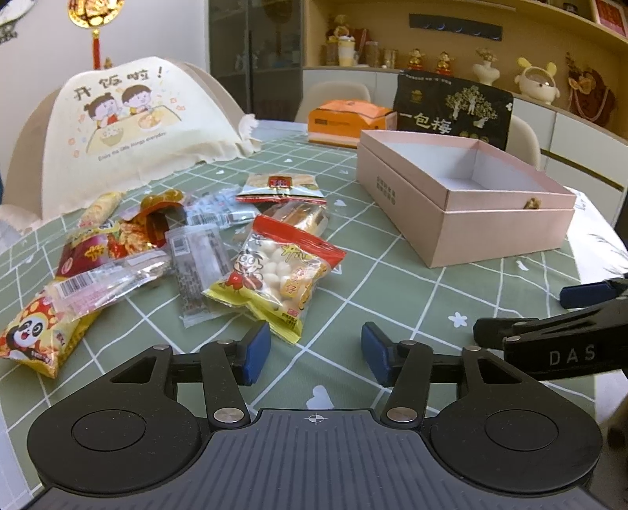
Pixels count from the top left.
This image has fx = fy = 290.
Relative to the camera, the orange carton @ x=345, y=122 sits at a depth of 47.9 cm.
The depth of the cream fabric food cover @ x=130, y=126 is 36.2 cm.
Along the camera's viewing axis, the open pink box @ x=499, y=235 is 21.4 cm out.
